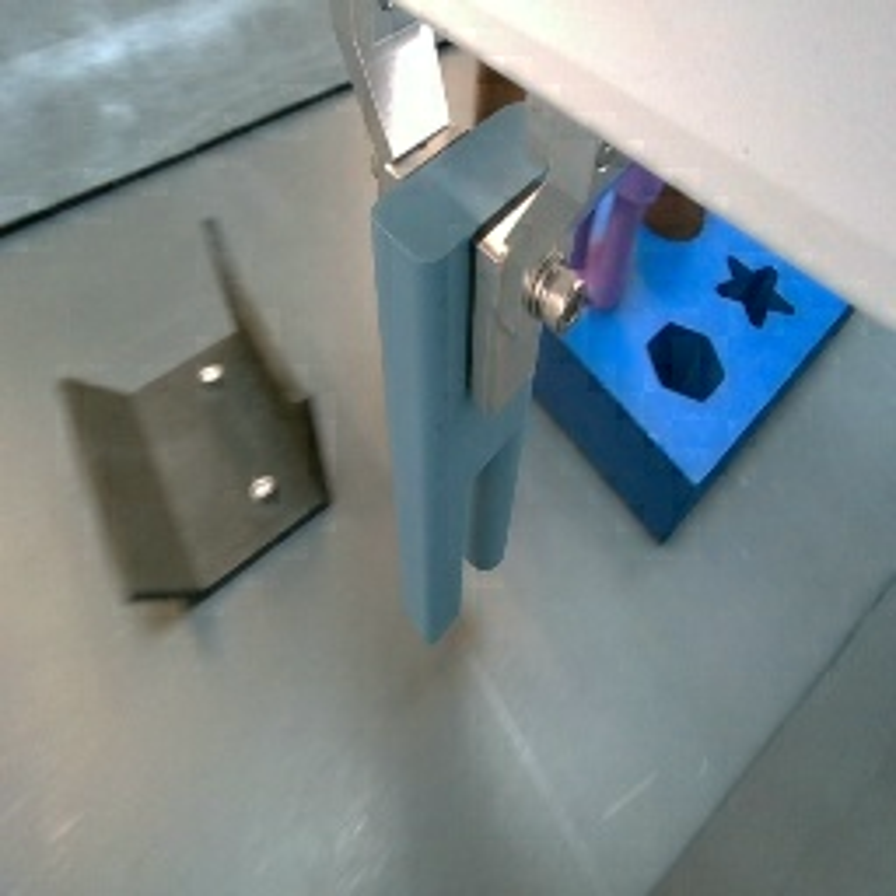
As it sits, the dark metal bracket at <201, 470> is 5.9 cm tall.
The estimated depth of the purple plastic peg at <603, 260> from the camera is 30.0 cm.
